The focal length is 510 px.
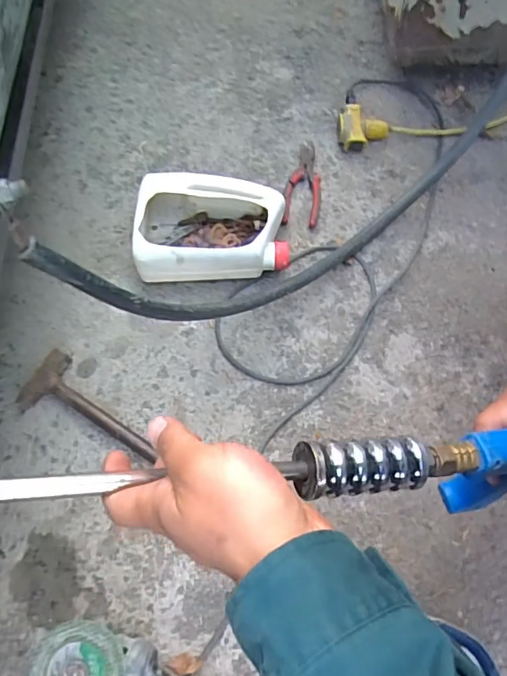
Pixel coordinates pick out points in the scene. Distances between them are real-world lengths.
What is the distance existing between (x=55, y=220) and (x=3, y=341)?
0.21 metres

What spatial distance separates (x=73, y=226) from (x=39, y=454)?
1.195 ft

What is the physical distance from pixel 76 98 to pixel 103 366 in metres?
0.54

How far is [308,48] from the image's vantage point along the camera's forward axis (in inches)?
38.33

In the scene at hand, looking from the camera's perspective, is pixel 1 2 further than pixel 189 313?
No

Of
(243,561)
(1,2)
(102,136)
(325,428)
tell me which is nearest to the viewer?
(243,561)

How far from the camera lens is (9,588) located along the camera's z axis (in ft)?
2.26

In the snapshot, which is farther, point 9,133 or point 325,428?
point 325,428

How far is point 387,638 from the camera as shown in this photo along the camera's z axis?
0.721 feet

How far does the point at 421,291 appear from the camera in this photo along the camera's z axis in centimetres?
79.4

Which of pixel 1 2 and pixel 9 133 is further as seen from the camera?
pixel 9 133

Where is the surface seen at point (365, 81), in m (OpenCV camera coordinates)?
(0.219, -0.498, 0.947)

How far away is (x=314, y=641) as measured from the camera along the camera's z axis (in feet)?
0.71

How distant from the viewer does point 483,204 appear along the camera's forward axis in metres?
0.85

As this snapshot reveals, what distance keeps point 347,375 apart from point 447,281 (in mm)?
235

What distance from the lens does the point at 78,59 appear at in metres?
1.00

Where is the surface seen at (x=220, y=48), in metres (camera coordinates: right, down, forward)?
(-0.064, -0.577, 0.987)

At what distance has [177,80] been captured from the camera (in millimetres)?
965

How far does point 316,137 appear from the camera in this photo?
902 mm

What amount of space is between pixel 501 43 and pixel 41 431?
0.95m

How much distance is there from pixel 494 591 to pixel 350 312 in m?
0.42

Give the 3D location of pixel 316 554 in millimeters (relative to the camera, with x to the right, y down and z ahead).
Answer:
(30, 100, 241)

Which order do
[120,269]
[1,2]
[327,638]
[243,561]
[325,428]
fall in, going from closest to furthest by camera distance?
1. [327,638]
2. [243,561]
3. [1,2]
4. [325,428]
5. [120,269]
